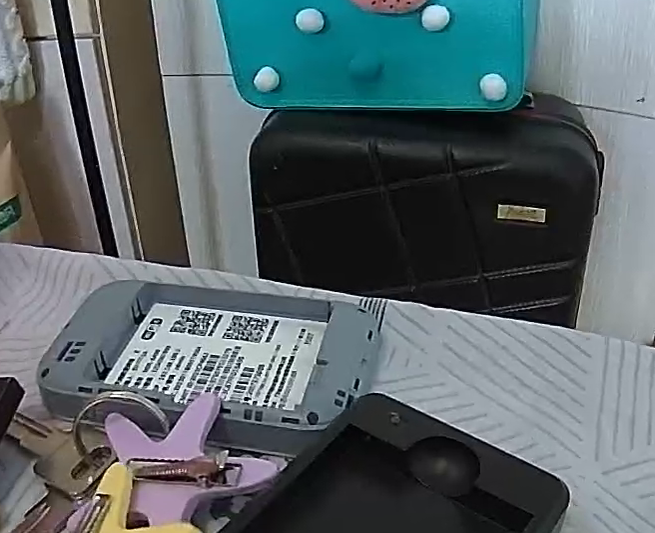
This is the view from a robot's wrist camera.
1. Work out whether the spot at pixel x=195, y=224 or the spot at pixel x=224, y=474 is the more distant one.
spot at pixel x=195, y=224
2. how far the spot at pixel x=1, y=118 from the spot at pixel x=224, y=474
Give it in millimeters. Digits only.
1121
3. Which of the spot at pixel x=621, y=435 and the spot at pixel x=335, y=168 is at the front, depth-wise?
spot at pixel x=621, y=435
4. Checking: how far is the spot at pixel x=157, y=229 from my camera right now? Give it in millimeters. Digits only.
1250
5. Could you figure out which of the spot at pixel x=1, y=118 and the spot at pixel x=598, y=345 is farther away?
spot at pixel x=1, y=118
6. Quick check: how far is the spot at pixel x=157, y=229 from the spot at pixel x=335, y=168? Give it in millimeters. Digits only.
587
